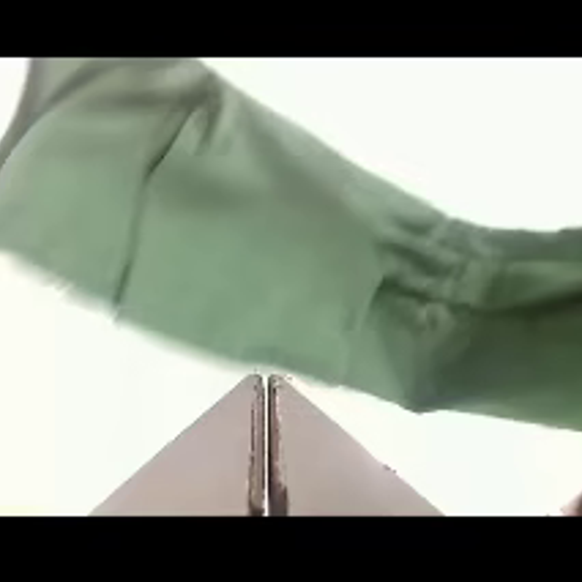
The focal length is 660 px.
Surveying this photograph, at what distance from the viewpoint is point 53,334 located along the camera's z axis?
337 mm

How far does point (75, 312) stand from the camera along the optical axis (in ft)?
1.126

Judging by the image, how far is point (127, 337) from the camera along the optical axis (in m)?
0.363

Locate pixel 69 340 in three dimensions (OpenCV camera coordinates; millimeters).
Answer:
(-117, 26, 343)

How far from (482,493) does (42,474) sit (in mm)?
385

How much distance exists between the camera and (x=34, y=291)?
0.328 metres

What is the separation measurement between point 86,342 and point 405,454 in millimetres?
272

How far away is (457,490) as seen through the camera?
550 millimetres

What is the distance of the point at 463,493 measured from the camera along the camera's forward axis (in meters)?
0.555

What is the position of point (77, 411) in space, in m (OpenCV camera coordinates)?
(-0.114, 0.064, 0.348)

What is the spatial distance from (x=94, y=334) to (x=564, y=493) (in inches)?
20.31

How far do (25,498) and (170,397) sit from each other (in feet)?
0.306

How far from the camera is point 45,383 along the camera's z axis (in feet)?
1.105

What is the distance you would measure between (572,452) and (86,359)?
20.11 inches

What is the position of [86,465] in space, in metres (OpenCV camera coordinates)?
(-0.111, 0.095, 0.352)

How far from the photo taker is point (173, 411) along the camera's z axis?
0.383 meters

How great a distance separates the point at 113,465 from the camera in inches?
14.23
